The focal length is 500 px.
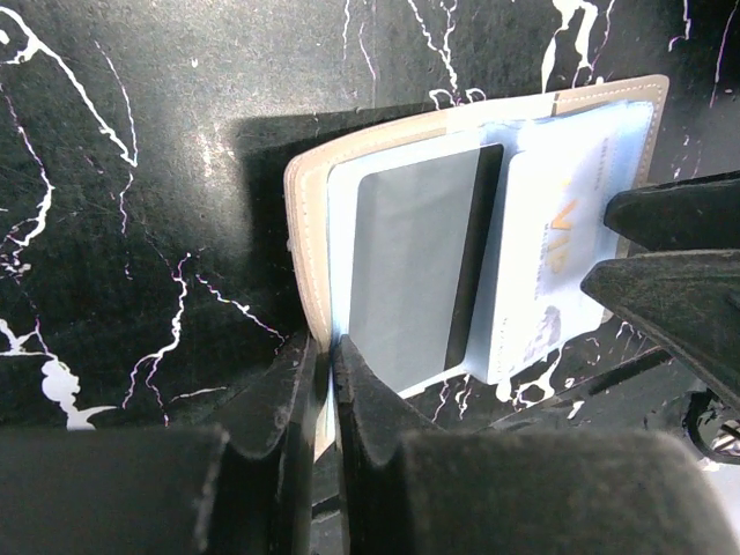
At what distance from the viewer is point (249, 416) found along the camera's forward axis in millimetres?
83

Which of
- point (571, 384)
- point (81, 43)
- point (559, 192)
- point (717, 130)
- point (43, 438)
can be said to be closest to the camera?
point (43, 438)

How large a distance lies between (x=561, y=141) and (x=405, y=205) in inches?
2.21

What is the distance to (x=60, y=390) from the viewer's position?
124mm

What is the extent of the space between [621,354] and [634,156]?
0.406ft

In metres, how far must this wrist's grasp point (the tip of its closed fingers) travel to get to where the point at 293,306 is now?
0.014

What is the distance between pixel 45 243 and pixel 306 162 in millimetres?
64

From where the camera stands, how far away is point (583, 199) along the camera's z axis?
179mm

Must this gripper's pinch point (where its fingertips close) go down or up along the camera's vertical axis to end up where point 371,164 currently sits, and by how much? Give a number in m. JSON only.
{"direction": "up", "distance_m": 0.049}

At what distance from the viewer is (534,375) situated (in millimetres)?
236

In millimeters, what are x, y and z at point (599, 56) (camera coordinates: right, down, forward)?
(76, -73, 171)

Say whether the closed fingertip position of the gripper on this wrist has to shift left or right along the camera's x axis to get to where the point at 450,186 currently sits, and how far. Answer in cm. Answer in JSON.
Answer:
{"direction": "right", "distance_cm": 3.8}

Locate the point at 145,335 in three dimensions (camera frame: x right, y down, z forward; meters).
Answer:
(-0.061, 0.016, 0.130)

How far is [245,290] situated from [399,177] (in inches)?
2.10

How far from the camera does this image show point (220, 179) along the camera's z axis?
0.404 feet

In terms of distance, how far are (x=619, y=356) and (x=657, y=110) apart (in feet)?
0.428

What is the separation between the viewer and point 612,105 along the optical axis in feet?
0.569

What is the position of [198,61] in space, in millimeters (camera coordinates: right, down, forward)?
(-39, -48, 109)

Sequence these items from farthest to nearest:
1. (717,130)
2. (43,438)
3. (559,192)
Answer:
(717,130)
(559,192)
(43,438)

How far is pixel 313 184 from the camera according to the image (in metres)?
0.128

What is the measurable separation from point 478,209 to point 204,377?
0.099 m

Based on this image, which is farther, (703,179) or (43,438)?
(703,179)

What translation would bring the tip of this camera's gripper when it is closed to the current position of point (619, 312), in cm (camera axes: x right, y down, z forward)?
(9.0, -0.8, 1.0)

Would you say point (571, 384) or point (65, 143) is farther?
point (571, 384)

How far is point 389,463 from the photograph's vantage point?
0.131 feet

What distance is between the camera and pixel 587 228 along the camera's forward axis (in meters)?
0.188

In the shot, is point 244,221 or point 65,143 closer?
point 65,143
